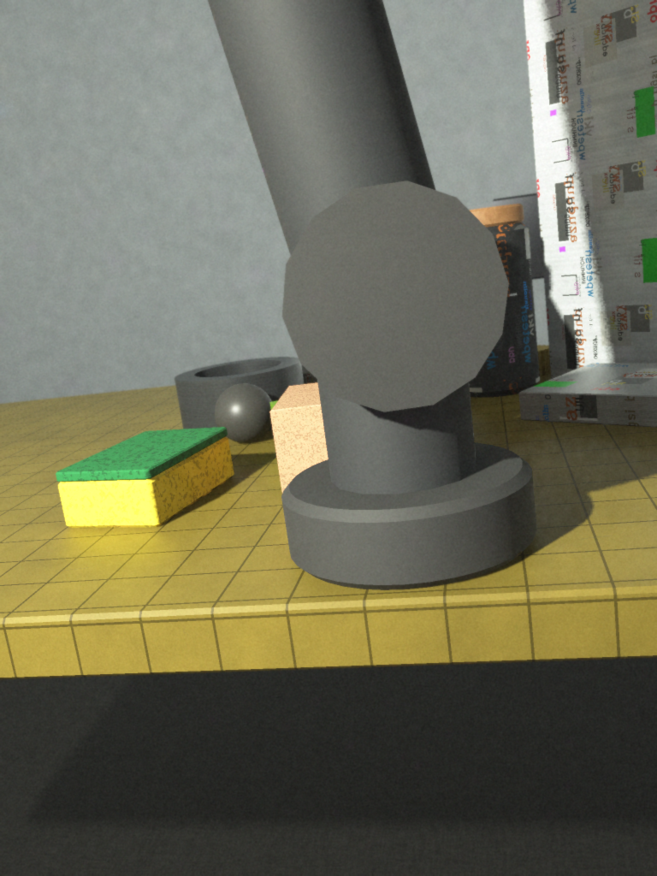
1. What's the camera depth reading for the sponge near <145, 478>? I need it in m.
0.46
2. Which has the larger depth value, the surface at <404, 689> or the ball near <244, 412>?
surface at <404, 689>
3. camera to the surface at <180, 812> distance pls
I need it in m.
1.26
4. How much larger is the depth of the surface at <428, 20> than that of the surface at <233, 682>? I need it in m.
1.48
5. Let me know how far beyond the surface at <309, 112> the surface at <158, 376> sits along the viewing direction. I need it in m.
3.42
